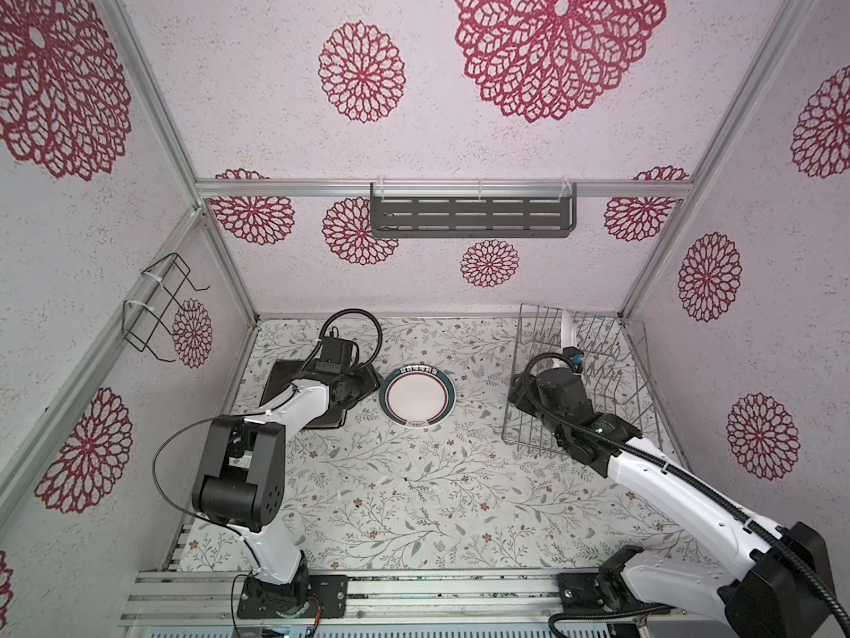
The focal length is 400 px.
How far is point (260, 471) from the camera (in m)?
0.496
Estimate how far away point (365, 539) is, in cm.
82.8
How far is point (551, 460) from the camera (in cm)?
93.2
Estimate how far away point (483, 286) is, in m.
1.216
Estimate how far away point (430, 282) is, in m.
1.193
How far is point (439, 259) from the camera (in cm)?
112.8
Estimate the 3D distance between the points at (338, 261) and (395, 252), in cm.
16.6
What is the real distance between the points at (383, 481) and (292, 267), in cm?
65.0
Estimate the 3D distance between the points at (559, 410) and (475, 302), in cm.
69.0
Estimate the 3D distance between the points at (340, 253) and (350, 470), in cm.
58.4
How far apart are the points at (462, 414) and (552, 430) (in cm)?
39.1
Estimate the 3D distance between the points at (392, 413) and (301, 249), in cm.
51.8
